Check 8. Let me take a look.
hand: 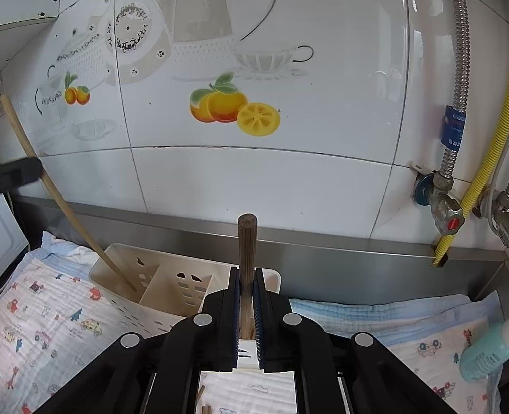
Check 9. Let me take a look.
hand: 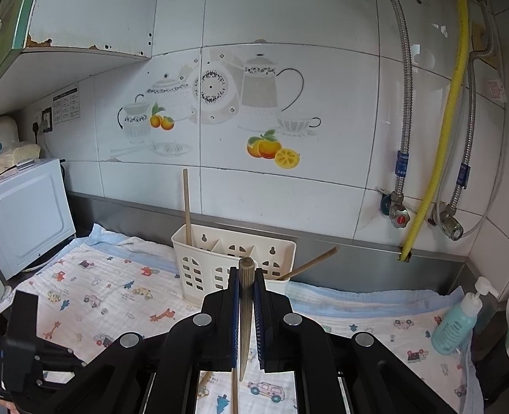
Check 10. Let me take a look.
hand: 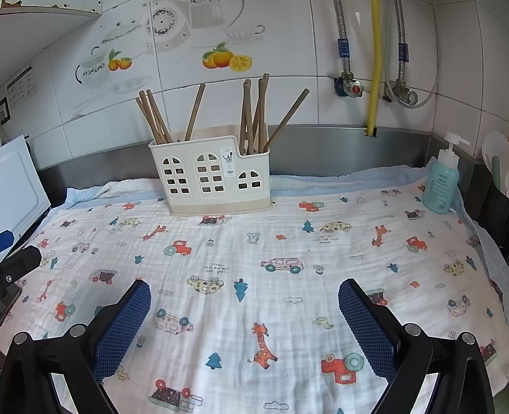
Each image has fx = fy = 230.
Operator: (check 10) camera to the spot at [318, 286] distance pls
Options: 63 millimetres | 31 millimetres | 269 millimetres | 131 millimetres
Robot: 269 millimetres
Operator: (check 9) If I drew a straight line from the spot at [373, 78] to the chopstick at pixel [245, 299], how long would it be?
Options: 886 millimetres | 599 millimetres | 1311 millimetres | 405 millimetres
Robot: 405 millimetres
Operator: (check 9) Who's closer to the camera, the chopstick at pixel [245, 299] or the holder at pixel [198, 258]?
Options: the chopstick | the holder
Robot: the chopstick
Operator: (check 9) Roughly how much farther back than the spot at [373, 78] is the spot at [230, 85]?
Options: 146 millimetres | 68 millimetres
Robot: 68 millimetres
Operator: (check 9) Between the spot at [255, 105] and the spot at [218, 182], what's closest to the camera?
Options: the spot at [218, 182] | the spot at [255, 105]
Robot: the spot at [255, 105]
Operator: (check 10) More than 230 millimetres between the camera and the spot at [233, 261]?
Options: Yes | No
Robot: Yes
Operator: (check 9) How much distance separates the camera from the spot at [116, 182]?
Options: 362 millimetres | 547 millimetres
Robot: 547 millimetres
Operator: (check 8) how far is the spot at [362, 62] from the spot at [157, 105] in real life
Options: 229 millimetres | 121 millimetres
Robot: 229 millimetres
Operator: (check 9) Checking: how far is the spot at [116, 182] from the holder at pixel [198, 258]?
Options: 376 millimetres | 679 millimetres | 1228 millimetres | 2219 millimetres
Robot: 376 millimetres
